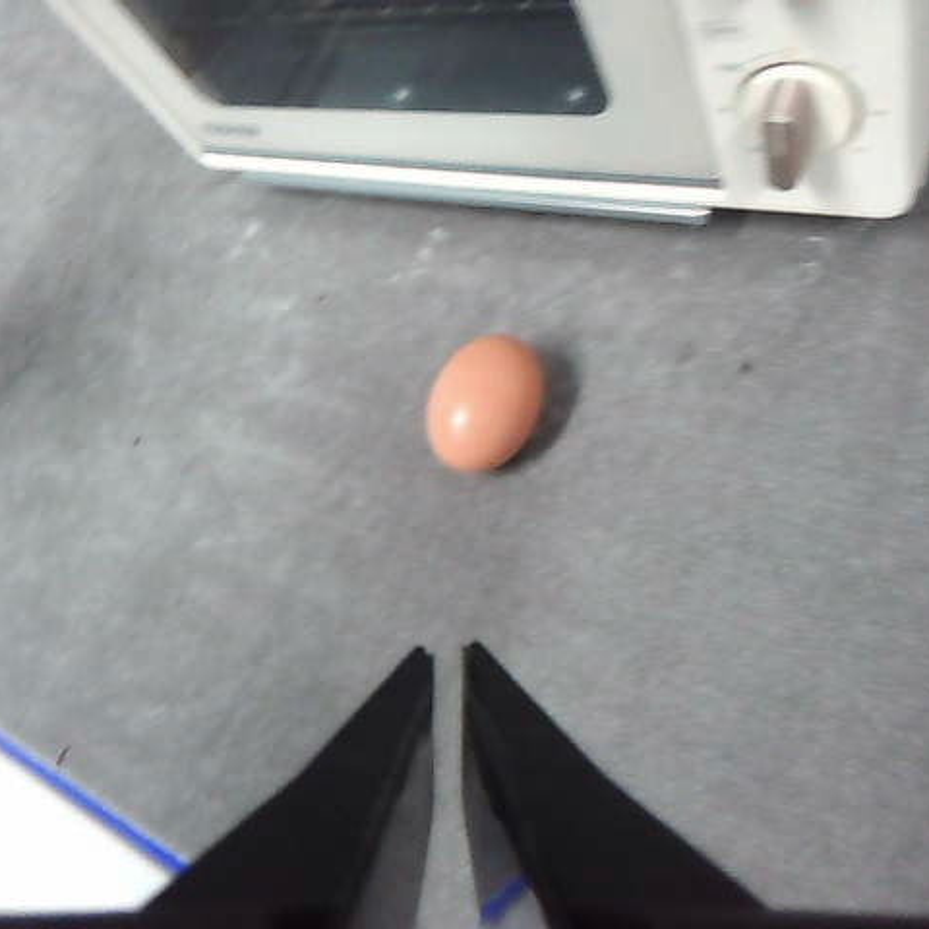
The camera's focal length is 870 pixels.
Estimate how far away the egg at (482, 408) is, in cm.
34.4
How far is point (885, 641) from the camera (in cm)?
27.3
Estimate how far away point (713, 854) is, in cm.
26.8
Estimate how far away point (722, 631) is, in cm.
29.4
